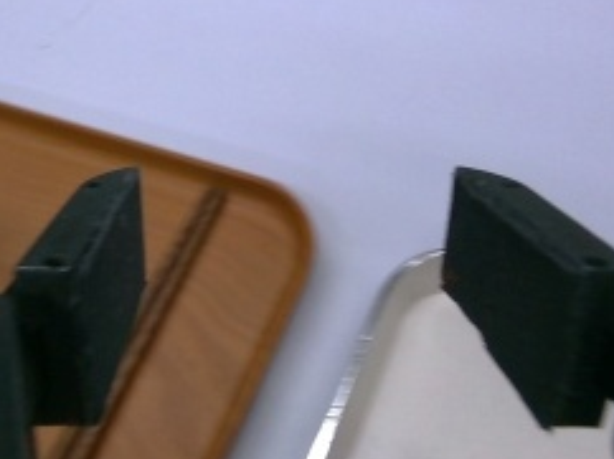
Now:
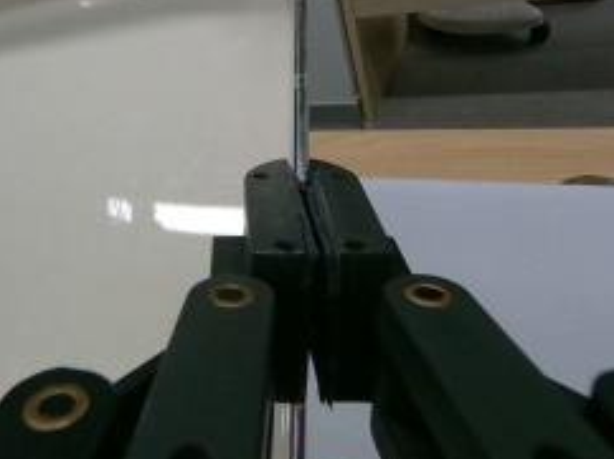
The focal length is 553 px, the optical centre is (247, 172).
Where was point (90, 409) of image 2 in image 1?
on the gripper
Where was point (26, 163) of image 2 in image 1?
out of view
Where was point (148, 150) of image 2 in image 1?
out of view
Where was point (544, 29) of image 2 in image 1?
out of view
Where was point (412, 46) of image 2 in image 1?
out of view
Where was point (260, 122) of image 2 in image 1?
out of view
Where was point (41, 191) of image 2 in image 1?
out of view
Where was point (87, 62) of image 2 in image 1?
out of view
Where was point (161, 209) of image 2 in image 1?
out of view
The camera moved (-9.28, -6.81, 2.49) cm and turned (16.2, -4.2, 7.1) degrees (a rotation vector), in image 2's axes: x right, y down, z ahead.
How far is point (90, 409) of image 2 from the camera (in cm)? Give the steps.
In image 1: it moves with the camera, so can't triangulate
Estimated depth ≈ 5.4 cm
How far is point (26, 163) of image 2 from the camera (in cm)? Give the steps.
In image 1: out of view, so can't triangulate
Estimated depth ≈ 20.5 cm
